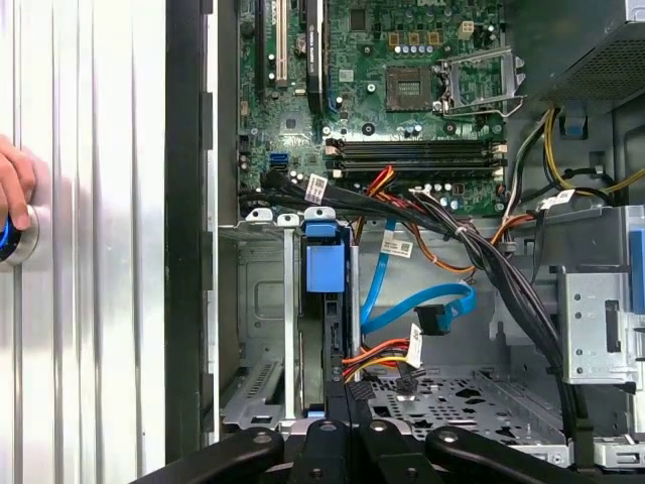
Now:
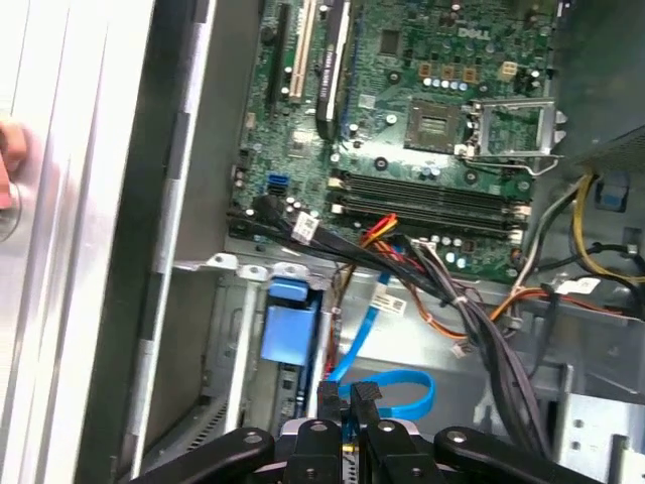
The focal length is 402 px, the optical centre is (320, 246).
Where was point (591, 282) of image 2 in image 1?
[567, 193]
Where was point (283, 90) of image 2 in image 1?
[270, 76]
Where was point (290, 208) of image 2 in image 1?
[295, 180]
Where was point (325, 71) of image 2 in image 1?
[310, 49]
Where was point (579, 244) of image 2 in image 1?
[554, 171]
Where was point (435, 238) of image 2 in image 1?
[428, 186]
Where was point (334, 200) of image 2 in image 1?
[333, 166]
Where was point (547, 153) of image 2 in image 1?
[513, 95]
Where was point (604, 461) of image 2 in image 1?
[602, 324]
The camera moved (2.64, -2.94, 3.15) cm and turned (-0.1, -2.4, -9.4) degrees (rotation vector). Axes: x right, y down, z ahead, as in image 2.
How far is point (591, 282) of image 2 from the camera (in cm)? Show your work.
Match in image 1: (567, 193)
Lens distortion: small
Corrected for the turn = (567, 193) rotated by (0.1, 2.4, 9.4) degrees = (596, 234)
Shift in y = 234 - 282 = -48 px
Pixels from centre = 234 - 246 = -12 px
Depth = (focal length * move down - pixels from centre * move ahead) / shift = (402 * (-2.94) - (-12) * 3.15) / (-48) = (-1181.88 - (-37.8)) / (-48) = -1144.08 / (-48) = 23.8 cm
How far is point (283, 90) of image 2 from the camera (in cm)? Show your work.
Match in image 1: (270, 76)
Lens distortion: small
Corrected for the turn = (270, 76) rotated by (0.1, 2.4, 9.4) degrees = (315, 71)
Shift in x = 315 - 283 = 32 px
Pixels from centre = 315 - 320 = -5 px
Depth = (focal length * move right - pixels from centre * move ahead) / shift = (402 * 2.64 - (-5) * 3.15) / 32 = (1061.28 - (-15.75)) / 32 = 1077.03 / 32 = 33.7 cm
